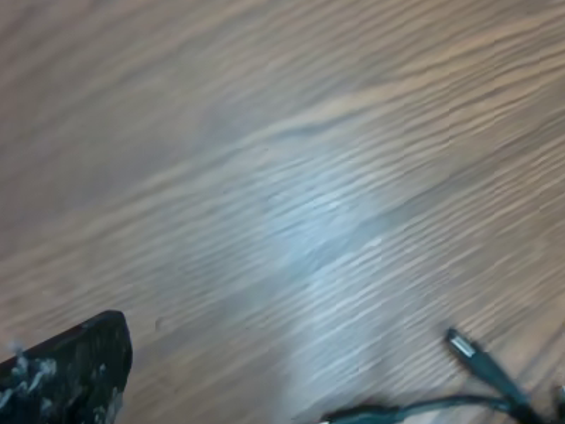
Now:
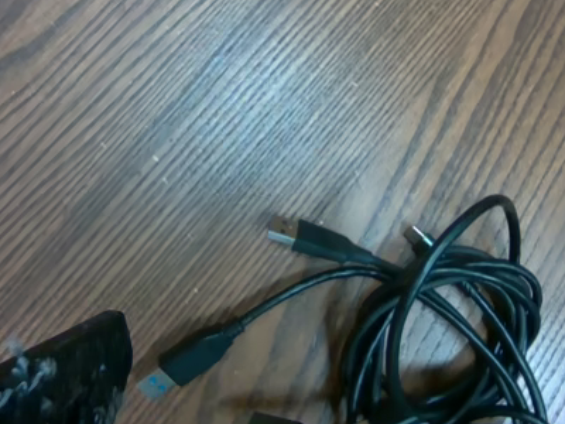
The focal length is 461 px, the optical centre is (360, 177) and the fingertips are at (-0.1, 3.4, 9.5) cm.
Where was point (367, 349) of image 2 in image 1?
out of view
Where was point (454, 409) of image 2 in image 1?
out of view
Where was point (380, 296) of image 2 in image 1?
out of view
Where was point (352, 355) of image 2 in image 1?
out of view
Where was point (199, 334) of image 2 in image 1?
[360, 408]
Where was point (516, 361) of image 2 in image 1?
out of view
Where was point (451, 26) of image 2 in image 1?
out of view
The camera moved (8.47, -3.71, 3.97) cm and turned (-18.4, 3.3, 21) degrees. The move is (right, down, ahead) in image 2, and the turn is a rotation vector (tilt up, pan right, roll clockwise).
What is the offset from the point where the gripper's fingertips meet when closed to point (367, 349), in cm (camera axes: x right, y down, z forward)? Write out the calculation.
Match in image 1: out of view, so can't triangulate
Depth ≈ 20.4 cm
Right of the camera = (x - centre x) * depth / focal length = (367 - 360) * 20.4 / 461 = 0.3 cm
Down from the camera = (y - centre y) * depth / focal length = (349 - 177) * 20.4 / 461 = 7.6 cm
Offset = (right, down, depth) - fingertips = (0.3, 7.6, 20.4) - (-0.1, 3.4, 9.5) = (0.4, 4.2, 10.9) cm
Between the fingers? no
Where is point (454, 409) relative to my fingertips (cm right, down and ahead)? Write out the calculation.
Match in image 1: out of view, so can't triangulate
Depth ≈ 20.4 cm
Right of the camera = (x - centre x) * depth / focal length = (454 - 360) * 20.4 / 461 = 4.2 cm
Down from the camera = (y - centre y) * depth / focal length = (409 - 177) * 20.4 / 461 = 10.3 cm
Offset = (right, down, depth) - fingertips = (4.2, 10.3, 20.4) - (-0.1, 3.4, 9.5) = (4.3, 6.9, 10.9) cm
Between the fingers? no
